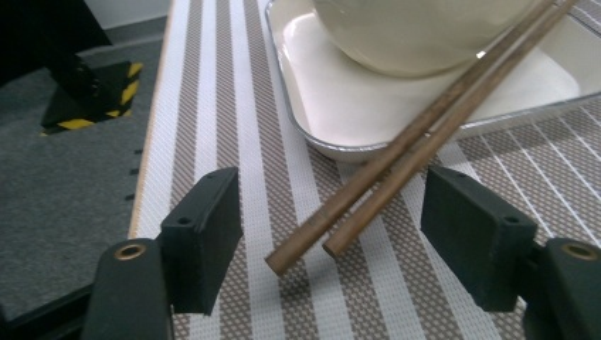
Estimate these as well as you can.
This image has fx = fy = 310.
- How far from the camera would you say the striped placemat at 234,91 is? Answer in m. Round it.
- about 0.18 m
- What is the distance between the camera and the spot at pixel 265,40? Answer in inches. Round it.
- about 8 in
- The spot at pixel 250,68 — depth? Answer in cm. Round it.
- about 19 cm
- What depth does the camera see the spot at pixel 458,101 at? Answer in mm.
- about 142 mm
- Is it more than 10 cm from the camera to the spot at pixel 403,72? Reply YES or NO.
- YES
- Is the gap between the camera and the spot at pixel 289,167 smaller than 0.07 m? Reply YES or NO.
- NO
